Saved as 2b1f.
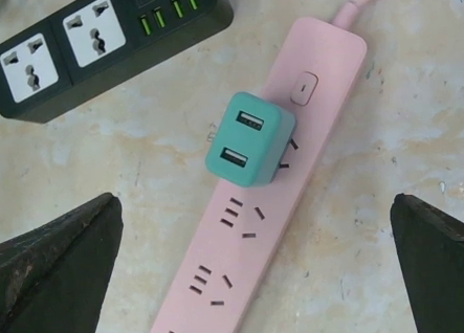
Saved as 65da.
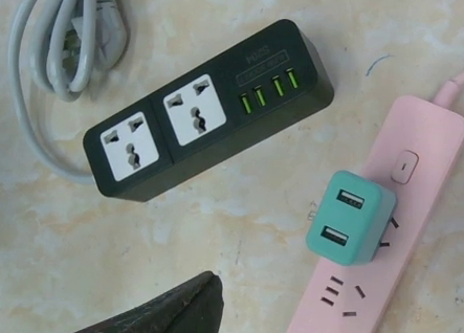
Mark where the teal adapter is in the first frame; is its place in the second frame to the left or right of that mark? right
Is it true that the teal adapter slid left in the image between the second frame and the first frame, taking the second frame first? yes
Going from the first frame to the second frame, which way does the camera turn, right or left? left
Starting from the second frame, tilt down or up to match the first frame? down
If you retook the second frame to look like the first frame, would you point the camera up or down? down
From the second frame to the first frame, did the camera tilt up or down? down
